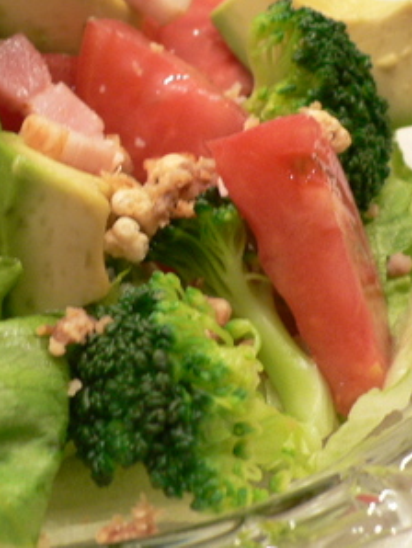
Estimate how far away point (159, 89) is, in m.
0.21
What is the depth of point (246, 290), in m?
0.18
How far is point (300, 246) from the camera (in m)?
0.18
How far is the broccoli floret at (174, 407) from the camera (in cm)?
18.1
